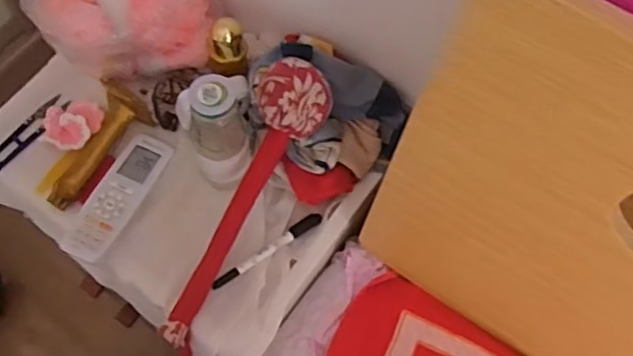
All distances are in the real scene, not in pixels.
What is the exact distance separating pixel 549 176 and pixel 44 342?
1005 millimetres

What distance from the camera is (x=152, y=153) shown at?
0.72m

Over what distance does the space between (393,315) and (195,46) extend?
38.7 centimetres

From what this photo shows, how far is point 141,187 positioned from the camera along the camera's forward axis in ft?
2.31

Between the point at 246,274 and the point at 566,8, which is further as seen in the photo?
the point at 246,274

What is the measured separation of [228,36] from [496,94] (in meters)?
0.37

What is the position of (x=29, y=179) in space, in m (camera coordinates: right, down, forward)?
(-0.338, 0.002, 0.723)

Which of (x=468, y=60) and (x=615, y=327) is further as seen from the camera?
(x=615, y=327)

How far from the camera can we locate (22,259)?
129.0 centimetres

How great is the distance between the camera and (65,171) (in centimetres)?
69.7

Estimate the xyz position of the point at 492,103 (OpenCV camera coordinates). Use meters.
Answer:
(0.117, -0.050, 0.416)

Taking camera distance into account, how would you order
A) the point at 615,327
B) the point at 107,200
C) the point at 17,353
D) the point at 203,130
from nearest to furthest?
the point at 615,327 → the point at 203,130 → the point at 107,200 → the point at 17,353

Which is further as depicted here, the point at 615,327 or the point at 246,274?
the point at 246,274

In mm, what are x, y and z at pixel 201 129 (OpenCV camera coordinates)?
(-116, -49, 619)

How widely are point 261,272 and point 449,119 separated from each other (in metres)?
0.31

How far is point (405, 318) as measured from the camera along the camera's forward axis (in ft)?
2.14

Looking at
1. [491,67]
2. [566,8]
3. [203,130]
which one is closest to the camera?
[566,8]

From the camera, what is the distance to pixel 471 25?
381 mm

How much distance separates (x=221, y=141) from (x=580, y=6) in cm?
37.5

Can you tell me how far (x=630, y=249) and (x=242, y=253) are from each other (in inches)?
15.31

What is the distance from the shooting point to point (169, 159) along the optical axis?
0.72 m

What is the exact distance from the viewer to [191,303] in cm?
64.3

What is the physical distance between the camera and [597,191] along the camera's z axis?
0.42 m
